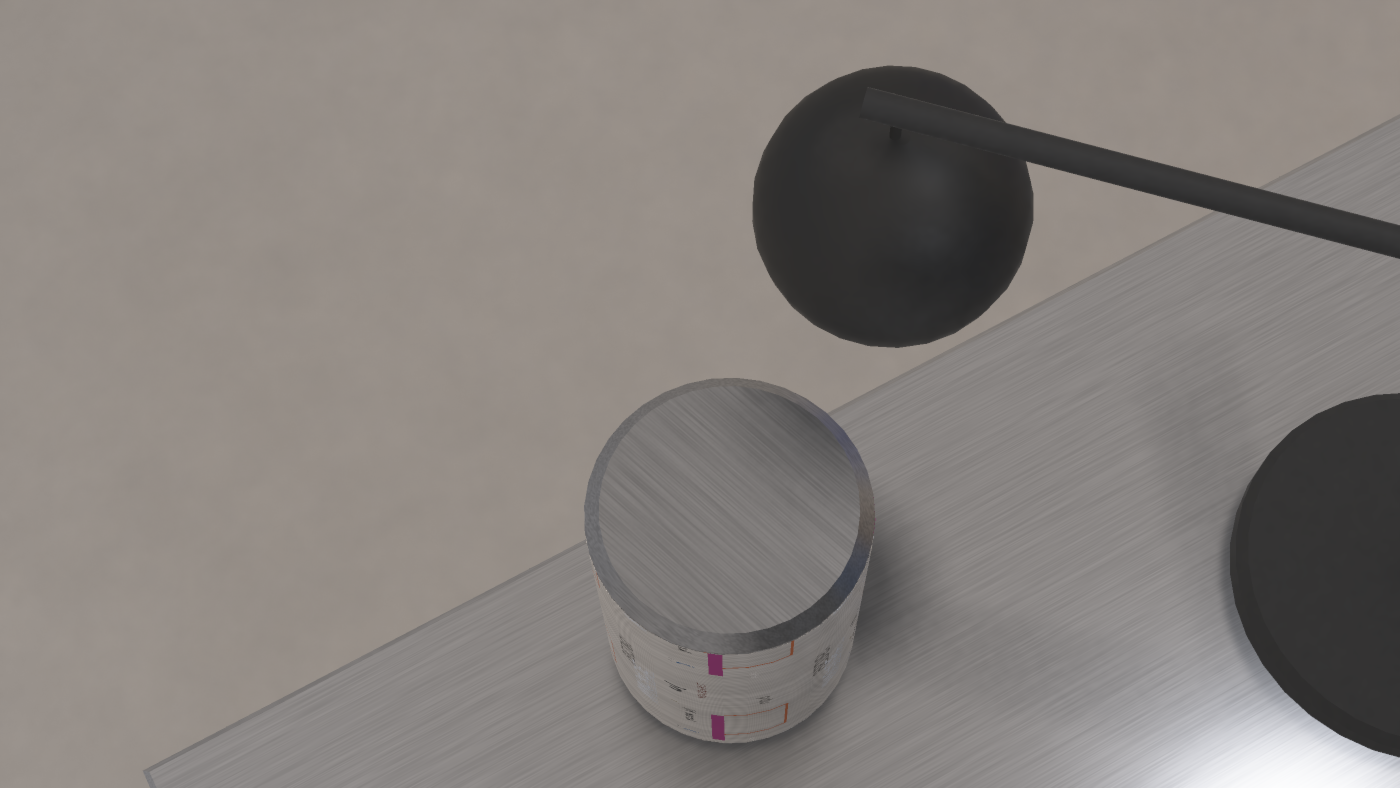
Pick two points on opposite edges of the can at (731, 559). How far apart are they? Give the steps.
Real size ≈ 7.1 cm
Edge pixels: (597, 590), (873, 527)
Apparent size = √((873 - 597)² + (590 - 527)²) = 283 px
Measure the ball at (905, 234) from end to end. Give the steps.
Real size ≈ 6.5 cm
Edge pixels: (828, 83), (955, 331)
Apparent size = √((955 - 828)² + (331 - 83)²) = 279 px
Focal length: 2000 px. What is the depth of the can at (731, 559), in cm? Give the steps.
Distance from the camera = focal length · real size / apparent size = 2000 · 7.1 / 283 = 50.2 cm
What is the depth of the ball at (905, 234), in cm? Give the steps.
Distance from the camera = focal length · real size / apparent size = 2000 · 6.5 / 279 = 46.6 cm
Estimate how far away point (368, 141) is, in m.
1.50
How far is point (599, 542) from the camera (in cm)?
50.3
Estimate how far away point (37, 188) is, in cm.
148.8
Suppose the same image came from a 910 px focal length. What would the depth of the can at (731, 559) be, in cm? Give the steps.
Distance from the camera = focal length · real size / apparent size = 910 · 7.1 / 283 = 22.8 cm
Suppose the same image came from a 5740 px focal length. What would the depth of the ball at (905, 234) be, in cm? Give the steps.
Distance from the camera = focal length · real size / apparent size = 5740 · 6.5 / 279 = 133.7 cm
